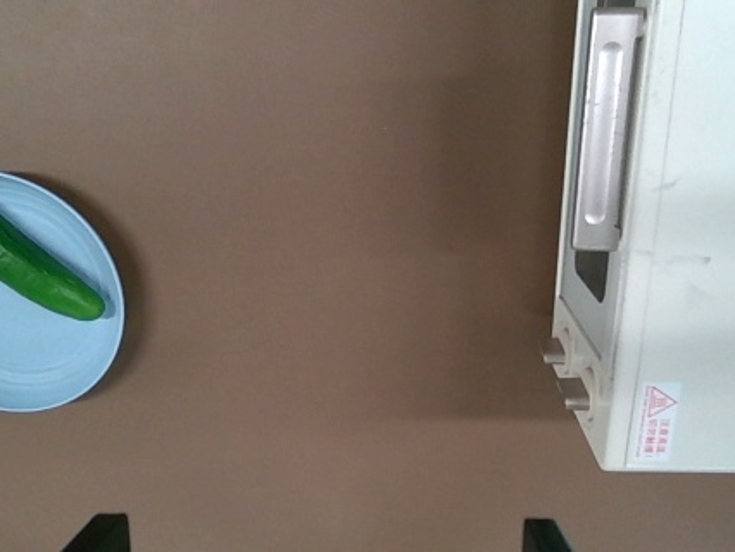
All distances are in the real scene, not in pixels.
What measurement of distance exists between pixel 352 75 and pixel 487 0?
0.121 metres

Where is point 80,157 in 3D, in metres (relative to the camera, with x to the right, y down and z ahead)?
(-0.247, -0.102, 0.577)

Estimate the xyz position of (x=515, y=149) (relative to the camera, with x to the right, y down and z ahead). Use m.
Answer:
(0.125, -0.107, 0.561)

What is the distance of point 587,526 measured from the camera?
26.42 inches

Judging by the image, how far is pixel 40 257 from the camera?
0.578 meters

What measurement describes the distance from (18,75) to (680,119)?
0.510 m

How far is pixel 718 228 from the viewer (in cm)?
36.4

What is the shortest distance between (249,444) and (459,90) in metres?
0.388

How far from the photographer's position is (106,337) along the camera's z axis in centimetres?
61.2

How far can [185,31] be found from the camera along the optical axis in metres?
0.544

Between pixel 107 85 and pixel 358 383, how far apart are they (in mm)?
342

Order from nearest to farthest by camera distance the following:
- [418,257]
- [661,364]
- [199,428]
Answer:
[661,364], [418,257], [199,428]

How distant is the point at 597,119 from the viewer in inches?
14.49

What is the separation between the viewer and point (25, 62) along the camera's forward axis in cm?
55.6

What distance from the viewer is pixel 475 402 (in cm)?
63.4

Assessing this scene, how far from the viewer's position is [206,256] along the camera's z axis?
0.600 m

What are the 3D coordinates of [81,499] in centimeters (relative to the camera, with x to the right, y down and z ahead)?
(-29.5, 23.1, 68.3)

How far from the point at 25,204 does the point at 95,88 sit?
0.120 meters

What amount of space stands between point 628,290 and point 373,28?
0.299 m

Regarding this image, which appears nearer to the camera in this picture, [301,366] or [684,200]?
[684,200]

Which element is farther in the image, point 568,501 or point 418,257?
point 568,501

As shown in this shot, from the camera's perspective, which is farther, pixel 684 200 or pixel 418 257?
pixel 418 257

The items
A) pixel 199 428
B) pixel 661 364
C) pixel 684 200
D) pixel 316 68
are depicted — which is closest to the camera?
pixel 684 200
